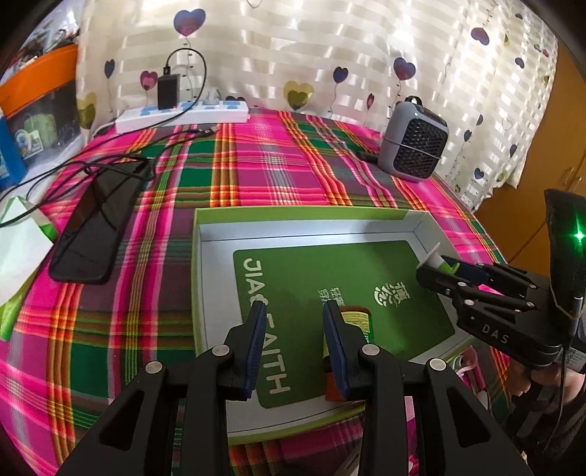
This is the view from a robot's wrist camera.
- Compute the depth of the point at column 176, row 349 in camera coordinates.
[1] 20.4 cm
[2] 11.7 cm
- 2
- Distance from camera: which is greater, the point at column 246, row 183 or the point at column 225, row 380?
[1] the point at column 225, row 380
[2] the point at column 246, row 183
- 2
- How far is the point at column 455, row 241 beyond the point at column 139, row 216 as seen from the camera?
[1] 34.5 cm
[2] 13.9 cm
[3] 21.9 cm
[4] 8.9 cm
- 4
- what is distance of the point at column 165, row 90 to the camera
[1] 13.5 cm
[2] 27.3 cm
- 2
